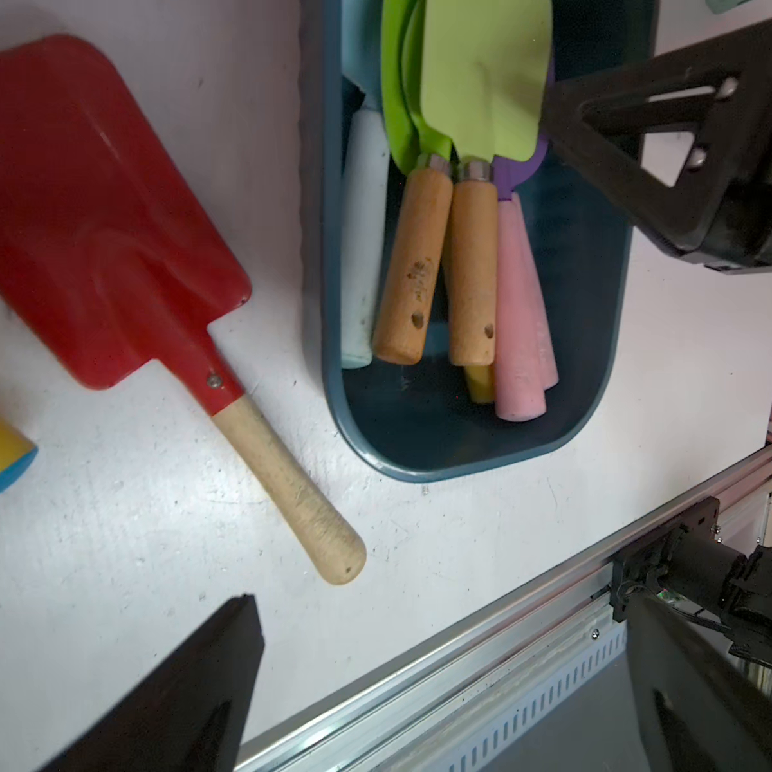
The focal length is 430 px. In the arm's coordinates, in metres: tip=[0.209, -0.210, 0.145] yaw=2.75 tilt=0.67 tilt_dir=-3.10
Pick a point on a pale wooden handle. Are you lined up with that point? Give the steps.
Pale wooden handle: at (290, 492)
Going straight down, the gripper lands at: (289, 463)
Gap right in the picture ≈ -0.001 m
Gap up in the picture ≈ -0.011 m
Picture right, in the arm's axes = (cos(yaw), sin(yaw)) = (cos(2.75), sin(2.75)) = (-0.924, 0.382)
Picture up, in the arm's axes = (-sin(yaw), cos(yaw)) = (-0.382, -0.924)
Move = gap right * picture right + gap up * picture up = -0.001 * (-0.924, 0.382) + (-0.011) * (-0.382, -0.924) = (0.005, 0.010) m
Target = tip + move = (0.209, -0.210) + (0.005, 0.010) = (0.214, -0.200) m
Length of the move = sqrt(0.005^2 + 0.010^2) = 0.011 m
Lined up (within 0.02 m)? 0.011 < 0.02, so yes
